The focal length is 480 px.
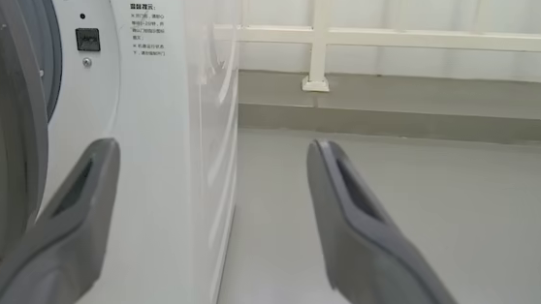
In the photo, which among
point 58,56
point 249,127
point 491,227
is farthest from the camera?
point 249,127

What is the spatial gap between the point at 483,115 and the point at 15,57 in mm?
1192

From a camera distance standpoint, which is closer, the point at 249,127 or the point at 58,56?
the point at 58,56

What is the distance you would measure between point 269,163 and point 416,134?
1.388 ft

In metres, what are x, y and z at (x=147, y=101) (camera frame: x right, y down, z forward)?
(-0.110, -0.045, 0.417)

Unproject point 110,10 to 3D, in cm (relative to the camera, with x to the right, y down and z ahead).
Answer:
(-14.0, -12.3, 39.1)

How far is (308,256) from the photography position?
855 millimetres

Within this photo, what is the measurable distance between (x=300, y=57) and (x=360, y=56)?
17.1 centimetres

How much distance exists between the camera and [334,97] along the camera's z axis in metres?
1.273

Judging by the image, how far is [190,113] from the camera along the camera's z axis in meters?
0.430

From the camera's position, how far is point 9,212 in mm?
335

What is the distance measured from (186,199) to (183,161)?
0.043 metres

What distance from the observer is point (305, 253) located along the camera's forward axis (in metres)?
0.858

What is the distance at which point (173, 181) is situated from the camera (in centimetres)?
45.8

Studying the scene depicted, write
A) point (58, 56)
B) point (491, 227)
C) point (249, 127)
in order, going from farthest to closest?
point (249, 127) > point (491, 227) > point (58, 56)

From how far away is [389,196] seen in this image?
3.420 ft

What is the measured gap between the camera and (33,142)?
30.1 centimetres

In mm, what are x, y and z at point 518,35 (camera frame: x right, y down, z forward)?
(612, -294, 1248)

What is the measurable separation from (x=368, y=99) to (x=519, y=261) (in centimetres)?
53.0

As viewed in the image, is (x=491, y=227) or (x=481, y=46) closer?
(x=491, y=227)

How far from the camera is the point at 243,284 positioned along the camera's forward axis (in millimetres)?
794

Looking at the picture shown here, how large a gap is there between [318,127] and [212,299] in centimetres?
65.2
